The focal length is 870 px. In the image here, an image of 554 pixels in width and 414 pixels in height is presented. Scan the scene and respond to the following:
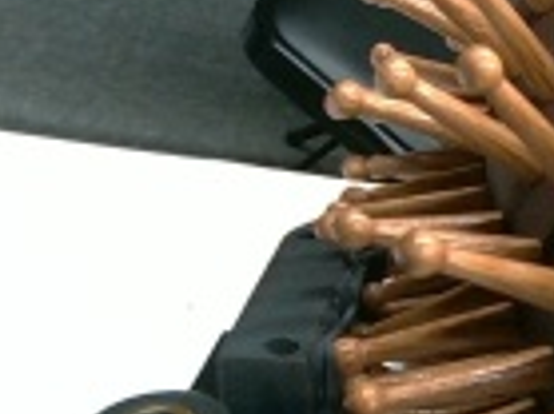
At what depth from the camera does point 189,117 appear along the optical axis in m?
1.457

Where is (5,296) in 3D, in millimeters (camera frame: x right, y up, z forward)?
(-87, -31, 314)

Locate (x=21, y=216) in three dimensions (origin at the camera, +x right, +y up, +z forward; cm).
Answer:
(-8.9, -0.5, 34.7)

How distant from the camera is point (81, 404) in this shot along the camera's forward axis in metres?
0.294

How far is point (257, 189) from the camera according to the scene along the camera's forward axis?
404mm

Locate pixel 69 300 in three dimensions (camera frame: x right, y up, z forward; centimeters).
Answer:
(-6.9, -3.3, 32.2)

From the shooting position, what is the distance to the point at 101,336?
12.39 inches

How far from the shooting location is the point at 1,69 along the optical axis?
138.3cm

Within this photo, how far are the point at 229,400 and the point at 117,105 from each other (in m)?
1.366

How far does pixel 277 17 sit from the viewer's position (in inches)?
36.07

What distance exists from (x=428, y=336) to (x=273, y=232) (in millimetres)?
307

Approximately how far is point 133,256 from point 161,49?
1231 mm

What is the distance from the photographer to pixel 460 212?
92 millimetres

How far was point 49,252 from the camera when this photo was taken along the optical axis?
0.340 meters

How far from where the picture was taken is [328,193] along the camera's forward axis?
0.428 meters
